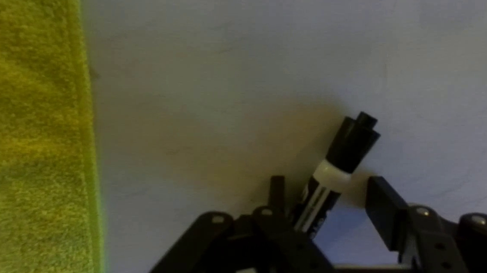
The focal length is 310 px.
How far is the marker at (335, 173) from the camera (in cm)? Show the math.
True size ≈ 1.7 cm
Edge pixels: (319, 164), (349, 182)
Size in pixels = √((349 − 319)² + (182 − 164)²) = 35 px
Distance = focal length × true size ÷ size in pixels = 310 × 1.7 ÷ 35 = 15.1 cm
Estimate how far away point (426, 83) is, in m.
0.154
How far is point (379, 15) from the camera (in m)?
0.144
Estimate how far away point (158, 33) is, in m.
0.144
